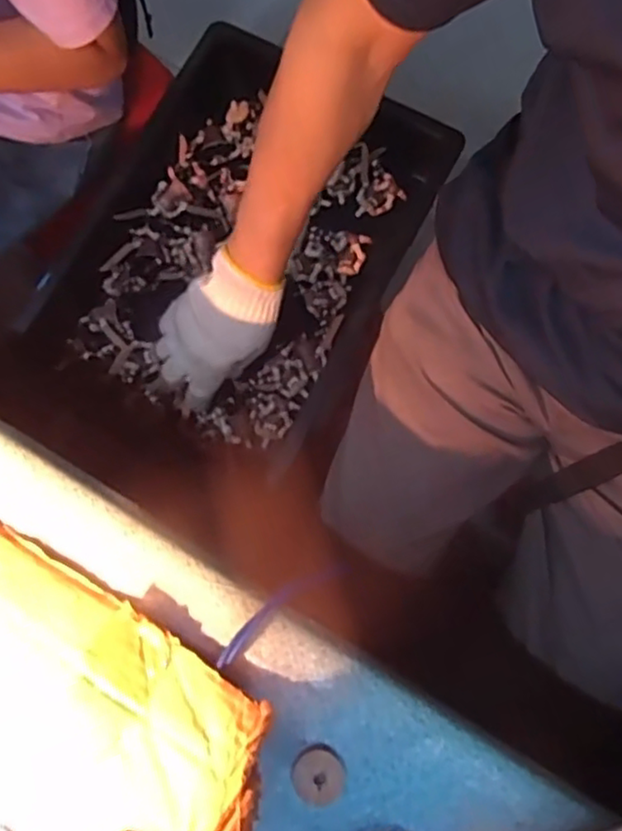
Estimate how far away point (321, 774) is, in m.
0.350
